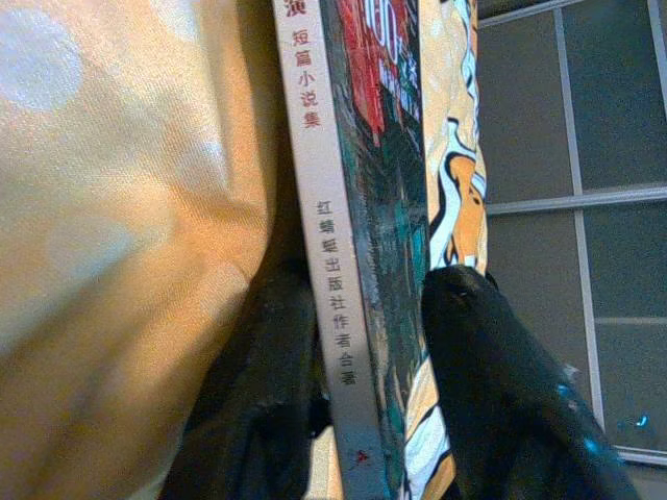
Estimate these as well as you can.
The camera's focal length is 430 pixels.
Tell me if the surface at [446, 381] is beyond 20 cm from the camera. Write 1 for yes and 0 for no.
0
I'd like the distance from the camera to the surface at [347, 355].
It's roughly 8.4 cm from the lens.
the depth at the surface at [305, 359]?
Estimated at 7.1 cm.
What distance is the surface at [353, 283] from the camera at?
8.4 cm from the camera.
